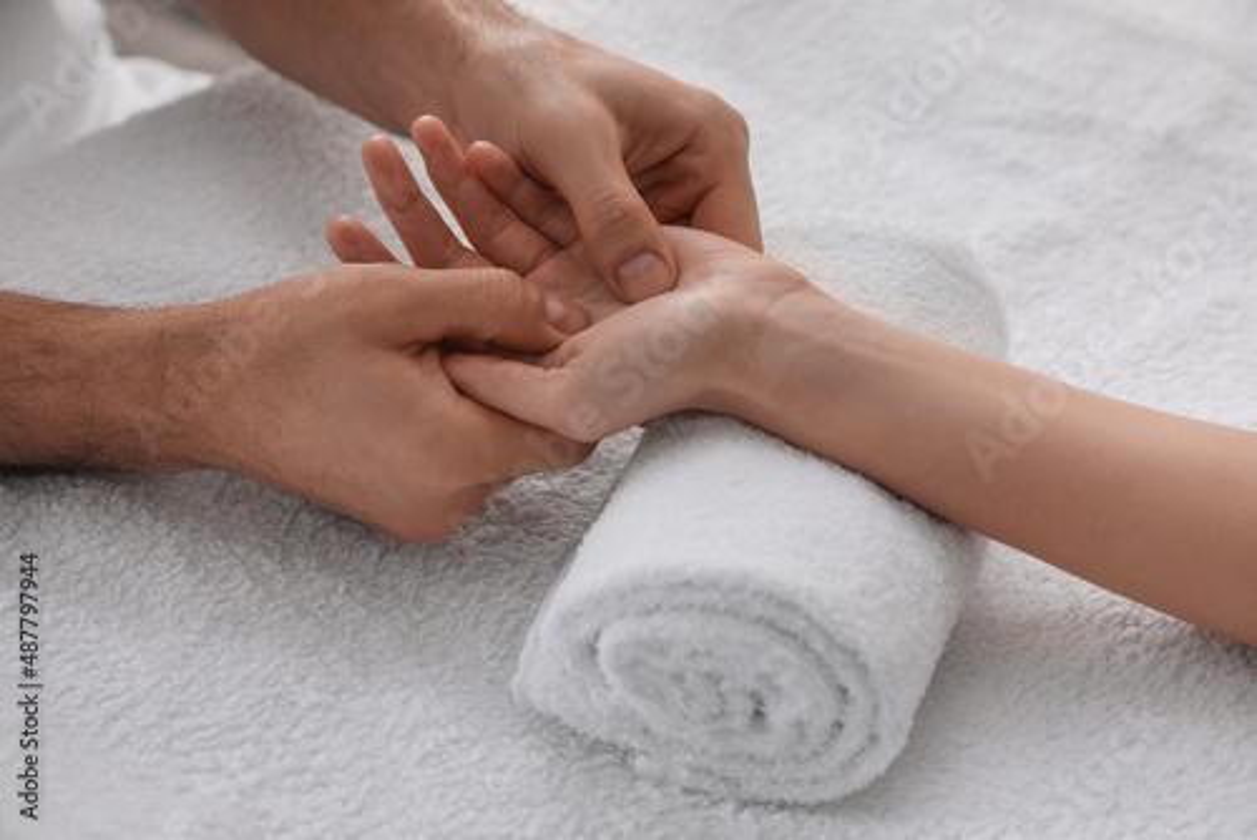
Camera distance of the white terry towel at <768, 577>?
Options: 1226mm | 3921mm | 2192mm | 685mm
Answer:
685mm
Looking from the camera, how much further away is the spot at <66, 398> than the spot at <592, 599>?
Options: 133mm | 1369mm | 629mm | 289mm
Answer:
133mm
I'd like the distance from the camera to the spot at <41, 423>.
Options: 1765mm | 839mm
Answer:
839mm
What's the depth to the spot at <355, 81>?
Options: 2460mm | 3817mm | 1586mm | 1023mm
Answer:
1023mm
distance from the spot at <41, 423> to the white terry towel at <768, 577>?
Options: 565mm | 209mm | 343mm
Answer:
343mm
